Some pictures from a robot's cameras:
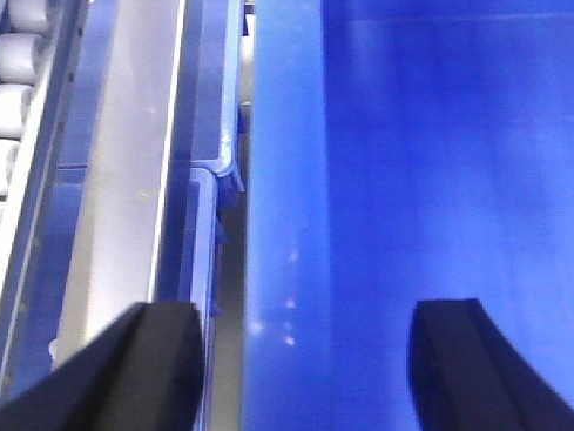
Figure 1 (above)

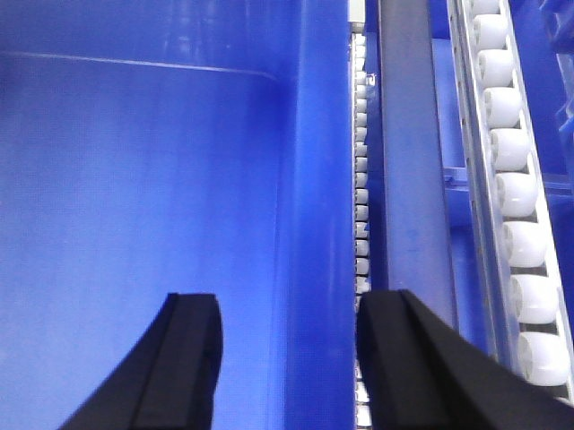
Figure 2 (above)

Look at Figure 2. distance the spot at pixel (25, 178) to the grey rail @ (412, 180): 0.244 m
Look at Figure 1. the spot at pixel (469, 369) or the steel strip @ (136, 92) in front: the spot at pixel (469, 369)
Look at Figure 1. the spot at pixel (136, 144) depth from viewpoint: 0.280 m
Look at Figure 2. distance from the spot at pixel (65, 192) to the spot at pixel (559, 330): 0.307 m
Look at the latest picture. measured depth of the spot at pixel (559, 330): 0.265 m
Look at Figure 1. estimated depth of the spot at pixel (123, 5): 0.311 m
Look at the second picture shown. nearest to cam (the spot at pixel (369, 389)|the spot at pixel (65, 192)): the spot at pixel (369, 389)
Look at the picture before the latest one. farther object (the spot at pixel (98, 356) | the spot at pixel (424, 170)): the spot at pixel (424, 170)
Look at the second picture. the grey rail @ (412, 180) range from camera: 0.279 m
